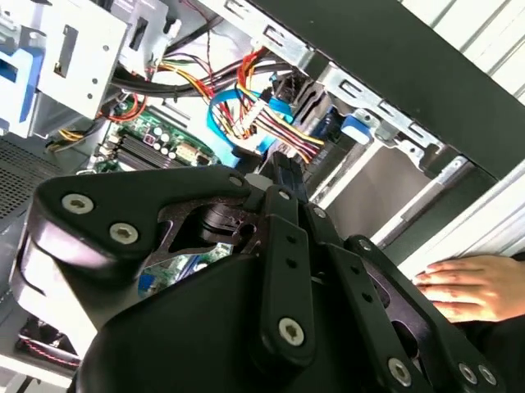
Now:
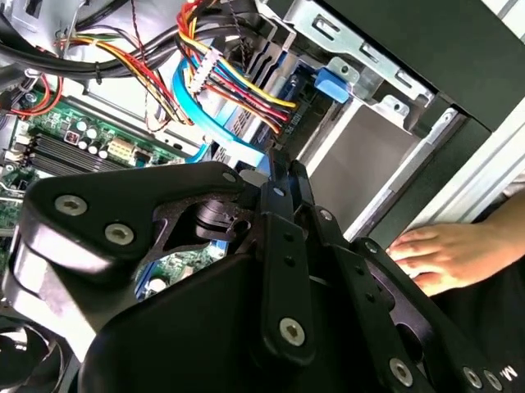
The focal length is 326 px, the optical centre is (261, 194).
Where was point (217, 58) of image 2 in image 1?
[263, 106]
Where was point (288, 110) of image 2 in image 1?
[318, 146]
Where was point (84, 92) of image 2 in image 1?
[163, 103]
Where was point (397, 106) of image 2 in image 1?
[413, 150]
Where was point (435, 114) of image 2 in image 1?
[445, 160]
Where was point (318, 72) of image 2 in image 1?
[345, 118]
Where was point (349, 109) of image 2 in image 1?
[371, 148]
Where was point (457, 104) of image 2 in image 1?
[464, 154]
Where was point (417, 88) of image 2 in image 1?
[428, 138]
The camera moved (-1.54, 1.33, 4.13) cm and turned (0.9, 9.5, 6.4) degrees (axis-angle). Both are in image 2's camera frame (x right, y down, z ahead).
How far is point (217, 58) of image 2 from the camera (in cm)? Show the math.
In image 1: (263, 106)
Lens distortion: small
Without the rotation = (263, 106) rotated by (-0.9, -9.5, -6.4) degrees = (199, 114)
Parallax in y = 114 − 58 = 56 px
Pixels from centre = 114 − 194 = -80 px
Depth = (focal length × move down − pixels from centre × move ahead) / parallax = (326 × 1.33 − (-80) × 4.13) / 56 = (433.58 − (-330.4)) / 56 = 763.98 / 56 = 13.6 cm
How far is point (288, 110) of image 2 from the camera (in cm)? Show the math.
In image 1: (318, 146)
Lens distortion: small
Without the rotation = (318, 146) rotated by (-0.9, -9.5, -6.4) degrees = (258, 149)
Parallax in y = 149 − 110 = 39 px
Pixels from centre = 149 − 194 = -45 px
Depth = (focal length × move down − pixels from centre × move ahead) / parallax = (326 × 1.33 − (-45) × 4.13) / 39 = (433.58 − (-185.85)) / 39 = 619.43 / 39 = 15.9 cm
